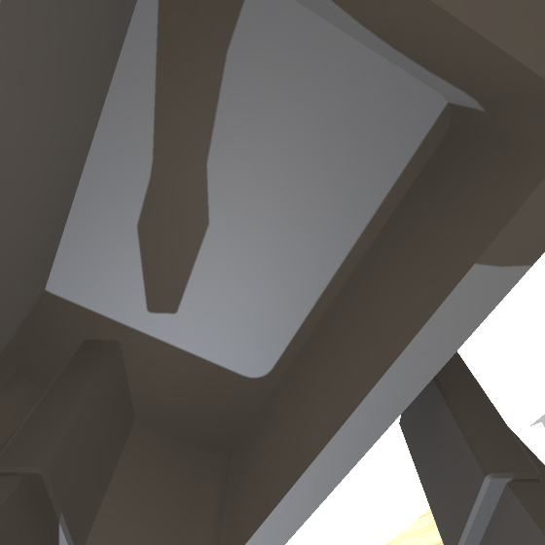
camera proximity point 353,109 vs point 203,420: point 353,109
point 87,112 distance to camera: 0.076 m
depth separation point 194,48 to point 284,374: 0.032 m
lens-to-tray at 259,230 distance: 0.093 m
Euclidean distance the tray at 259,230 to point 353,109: 0.034 m
